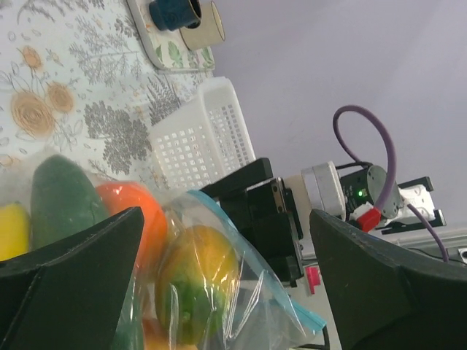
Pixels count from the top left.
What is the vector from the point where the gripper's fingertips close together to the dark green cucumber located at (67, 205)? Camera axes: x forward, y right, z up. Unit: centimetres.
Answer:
1.5, -9.1, 0.2
